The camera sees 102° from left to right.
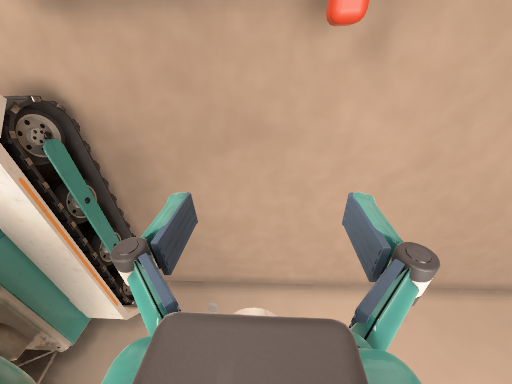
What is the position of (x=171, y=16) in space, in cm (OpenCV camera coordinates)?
(-12.4, -25.7, 30.6)

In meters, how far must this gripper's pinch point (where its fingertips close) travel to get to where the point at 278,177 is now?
0.316

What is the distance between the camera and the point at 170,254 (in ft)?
0.352

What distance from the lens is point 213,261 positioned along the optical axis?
61.8cm

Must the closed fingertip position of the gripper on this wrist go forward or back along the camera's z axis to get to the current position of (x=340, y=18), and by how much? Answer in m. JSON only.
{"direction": "forward", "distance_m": 0.084}

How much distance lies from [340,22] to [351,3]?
17 mm

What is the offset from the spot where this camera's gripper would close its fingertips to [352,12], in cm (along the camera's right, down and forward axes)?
(9.1, -19.4, 7.9)

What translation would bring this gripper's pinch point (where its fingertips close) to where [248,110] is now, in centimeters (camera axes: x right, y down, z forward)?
(-2.1, -15.5, 23.8)

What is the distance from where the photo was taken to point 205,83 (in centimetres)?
35.3

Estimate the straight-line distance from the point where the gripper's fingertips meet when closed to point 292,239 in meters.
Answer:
0.436

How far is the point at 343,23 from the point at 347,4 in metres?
0.017

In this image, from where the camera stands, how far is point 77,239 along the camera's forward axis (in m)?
0.410

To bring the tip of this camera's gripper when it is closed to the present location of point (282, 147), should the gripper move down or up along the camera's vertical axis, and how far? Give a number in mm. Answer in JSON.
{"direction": "up", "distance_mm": 97}

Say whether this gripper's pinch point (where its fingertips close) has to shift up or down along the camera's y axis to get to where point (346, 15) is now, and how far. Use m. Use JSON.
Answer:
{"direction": "up", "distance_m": 0.192}

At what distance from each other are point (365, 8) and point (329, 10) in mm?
35

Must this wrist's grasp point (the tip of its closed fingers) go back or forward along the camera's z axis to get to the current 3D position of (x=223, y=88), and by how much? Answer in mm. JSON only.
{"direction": "forward", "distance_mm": 220}

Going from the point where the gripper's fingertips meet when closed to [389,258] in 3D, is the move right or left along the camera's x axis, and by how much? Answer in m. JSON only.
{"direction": "right", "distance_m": 0.054}

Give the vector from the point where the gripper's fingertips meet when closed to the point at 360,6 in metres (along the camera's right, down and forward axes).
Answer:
(0.098, -0.197, 0.075)

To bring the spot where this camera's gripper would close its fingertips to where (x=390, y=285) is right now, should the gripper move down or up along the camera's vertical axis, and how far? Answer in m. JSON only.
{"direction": "down", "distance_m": 0.023}

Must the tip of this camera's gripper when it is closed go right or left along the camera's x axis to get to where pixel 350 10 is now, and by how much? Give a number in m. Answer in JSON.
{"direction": "right", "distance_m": 0.089}
